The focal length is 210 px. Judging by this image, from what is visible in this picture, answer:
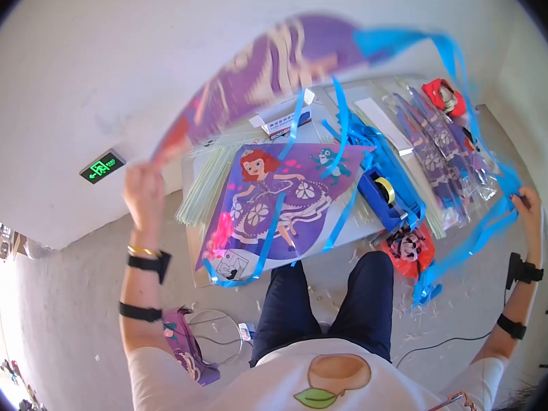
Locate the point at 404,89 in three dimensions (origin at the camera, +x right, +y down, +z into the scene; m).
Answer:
(0.704, -0.625, 0.844)

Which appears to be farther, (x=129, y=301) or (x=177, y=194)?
(x=177, y=194)

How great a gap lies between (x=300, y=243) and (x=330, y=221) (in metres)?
0.13

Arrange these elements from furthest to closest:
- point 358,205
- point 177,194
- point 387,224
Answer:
point 177,194
point 358,205
point 387,224

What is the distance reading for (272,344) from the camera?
47.9cm

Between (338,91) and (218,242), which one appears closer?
(338,91)

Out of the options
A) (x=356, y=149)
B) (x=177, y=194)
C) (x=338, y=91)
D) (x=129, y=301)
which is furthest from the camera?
(x=177, y=194)

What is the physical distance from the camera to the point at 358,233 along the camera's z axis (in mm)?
674

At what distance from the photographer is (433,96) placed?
0.74m

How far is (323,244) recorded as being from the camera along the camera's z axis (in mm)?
675

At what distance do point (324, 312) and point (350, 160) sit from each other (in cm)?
76.1

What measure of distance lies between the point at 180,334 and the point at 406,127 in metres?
1.29

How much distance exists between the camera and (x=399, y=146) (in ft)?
2.49

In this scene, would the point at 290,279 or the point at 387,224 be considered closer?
the point at 387,224

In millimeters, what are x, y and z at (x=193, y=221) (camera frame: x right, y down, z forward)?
(-317, 63, 794)

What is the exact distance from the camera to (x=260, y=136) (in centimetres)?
90.4

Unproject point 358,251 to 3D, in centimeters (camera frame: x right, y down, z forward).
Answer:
(47.2, 25.6, 108.5)

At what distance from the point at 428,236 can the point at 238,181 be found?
982 mm

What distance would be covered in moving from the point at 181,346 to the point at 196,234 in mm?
462

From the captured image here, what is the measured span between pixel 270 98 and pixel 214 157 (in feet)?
2.27

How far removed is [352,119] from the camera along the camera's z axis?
86.5 centimetres

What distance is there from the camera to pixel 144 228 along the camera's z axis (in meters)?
0.34

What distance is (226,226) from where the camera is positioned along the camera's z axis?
0.71m
